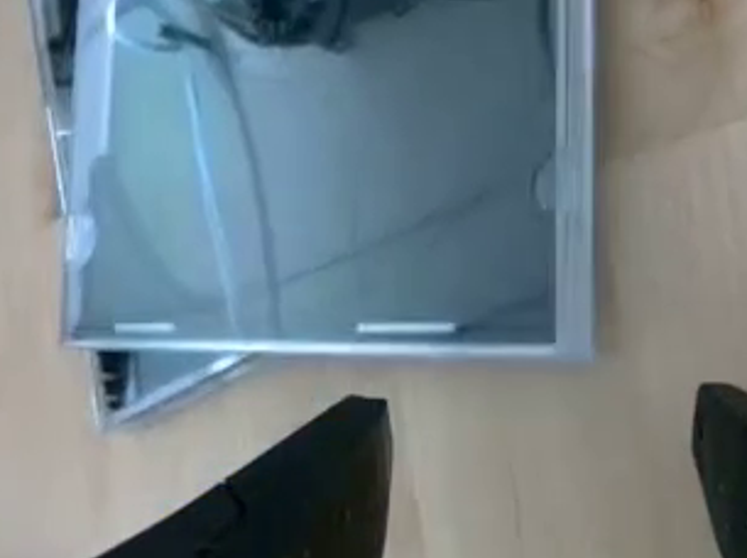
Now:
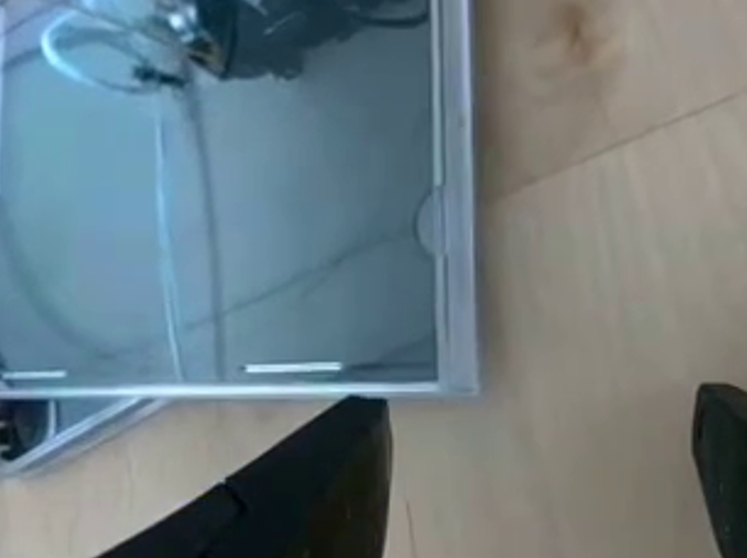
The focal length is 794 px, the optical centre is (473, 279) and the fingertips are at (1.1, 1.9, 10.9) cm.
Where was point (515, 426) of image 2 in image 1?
[628, 397]
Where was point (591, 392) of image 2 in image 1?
[708, 364]
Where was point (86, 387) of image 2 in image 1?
[194, 341]
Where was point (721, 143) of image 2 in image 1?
out of view
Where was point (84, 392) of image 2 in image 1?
[192, 346]
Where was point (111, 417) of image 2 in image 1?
[217, 371]
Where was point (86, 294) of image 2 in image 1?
[191, 249]
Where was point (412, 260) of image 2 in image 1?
[527, 219]
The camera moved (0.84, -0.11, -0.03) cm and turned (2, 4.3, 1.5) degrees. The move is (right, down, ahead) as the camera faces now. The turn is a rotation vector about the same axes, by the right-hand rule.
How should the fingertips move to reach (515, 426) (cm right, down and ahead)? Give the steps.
In image 1: (628, 397)
Lens distortion: small
With the camera's turn undone = (628, 397) rotated by (-2, -4.3, -1.5) degrees = (571, 421)
Disparity in x = 571 - 515 = 56 px
Pixels from centre = 571 - 473 = 98 px
Depth = (focal length * move right - pixels from centre * move ahead) / disparity = (794 * 0.84 - 98 * (-0.03)) / 56 = (666.96 - (-2.94)) / 56 = 669.9 / 56 = 12.0 cm
Right of the camera = (x - centre x) * depth / focal length = (515 - 473) * 12.0 / 794 = 0.6 cm
Down from the camera = (y - centre y) * depth / focal length = (426 - 279) * 12.0 / 794 = 2.2 cm
From the fingertips = (right, down, depth) - fingertips = (0.6, 2.2, 12.0) - (1.1, 1.9, 10.9) = (-0.5, 0.3, 1.1) cm
Would closing now pinch that exact spot? maybe
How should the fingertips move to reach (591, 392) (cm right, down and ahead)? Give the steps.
In image 1: (708, 364)
Lens distortion: small
With the camera's turn undone = (708, 364) rotated by (-2, -4.3, -1.5) degrees = (648, 385)
Disparity in x = 648 - 591 = 57 px
Pixels from centre = 648 - 473 = 175 px
Depth = (focal length * move right - pixels from centre * move ahead) / disparity = (794 * 0.84 - 175 * (-0.03)) / 57 = (666.96 - (-5.25)) / 57 = 672.21 / 57 = 11.8 cm
Right of the camera = (x - centre x) * depth / focal length = (591 - 473) * 11.8 / 794 = 1.8 cm
Down from the camera = (y - centre y) * depth / focal length = (392 - 279) * 11.8 / 794 = 1.7 cm
From the fingertips = (right, down, depth) - fingertips = (1.8, 1.7, 11.8) - (1.1, 1.9, 10.9) = (0.7, -0.2, 0.9) cm
Would closing now pinch that exact spot? maybe
